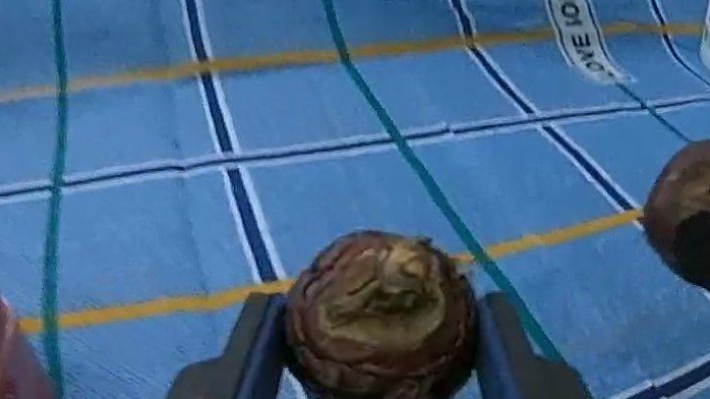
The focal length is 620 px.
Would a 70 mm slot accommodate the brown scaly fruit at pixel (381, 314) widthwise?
Yes.
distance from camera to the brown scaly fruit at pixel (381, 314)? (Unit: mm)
108 mm.
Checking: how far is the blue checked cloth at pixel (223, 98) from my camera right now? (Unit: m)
0.303 m.
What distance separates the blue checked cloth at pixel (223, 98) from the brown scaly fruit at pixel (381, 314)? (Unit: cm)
21.8 cm.
